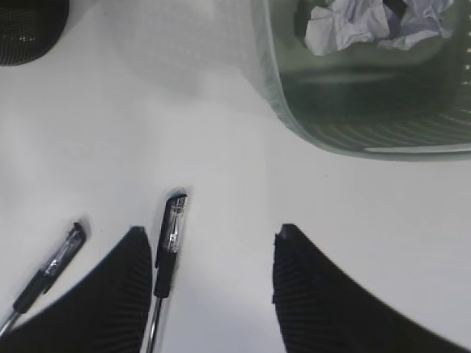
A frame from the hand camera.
1. Should someone behind the camera, looking the same way, grab the pen holder located at (6,16) with their right or left hand if they want to reach across their body?
A: right
B: left
A
2. If this photo were printed and then turned round through a half circle, which side would the pen holder located at (6,16) be on, left or right?
A: right
B: left
A
